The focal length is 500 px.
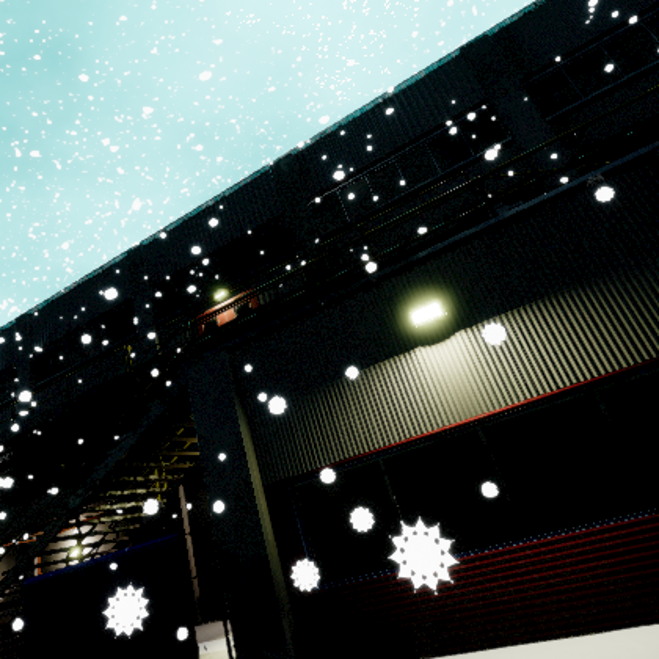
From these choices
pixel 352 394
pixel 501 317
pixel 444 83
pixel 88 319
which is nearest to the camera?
pixel 501 317

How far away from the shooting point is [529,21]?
16.8 m

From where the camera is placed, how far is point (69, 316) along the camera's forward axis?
2310 cm

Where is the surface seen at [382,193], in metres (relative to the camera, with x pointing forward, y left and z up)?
(17.84, -1.78, 4.89)

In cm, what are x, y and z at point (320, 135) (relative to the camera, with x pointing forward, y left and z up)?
(1910, 40, 764)

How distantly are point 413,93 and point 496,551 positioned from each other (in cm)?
1585

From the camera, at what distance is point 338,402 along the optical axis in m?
8.23

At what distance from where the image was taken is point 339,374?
8307mm

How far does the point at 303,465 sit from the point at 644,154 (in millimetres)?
6482

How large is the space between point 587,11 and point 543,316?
46.6ft

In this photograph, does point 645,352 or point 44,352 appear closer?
point 645,352

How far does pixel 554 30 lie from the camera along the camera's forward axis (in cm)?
1640

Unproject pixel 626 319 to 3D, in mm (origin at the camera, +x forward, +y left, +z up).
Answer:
(6934, -3702, 183)

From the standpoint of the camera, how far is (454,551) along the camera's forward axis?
24.0 feet

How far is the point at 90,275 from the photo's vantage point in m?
22.9

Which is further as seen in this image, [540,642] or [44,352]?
[44,352]

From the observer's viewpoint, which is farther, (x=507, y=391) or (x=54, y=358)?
(x=54, y=358)

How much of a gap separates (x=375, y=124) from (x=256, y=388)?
43.3 feet

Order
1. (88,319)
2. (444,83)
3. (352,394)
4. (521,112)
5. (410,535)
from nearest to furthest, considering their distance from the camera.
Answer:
(410,535)
(352,394)
(521,112)
(444,83)
(88,319)

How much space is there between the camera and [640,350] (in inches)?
268

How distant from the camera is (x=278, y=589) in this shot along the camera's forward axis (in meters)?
7.82

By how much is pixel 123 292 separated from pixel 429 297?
701 inches

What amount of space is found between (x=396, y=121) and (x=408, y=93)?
1162mm
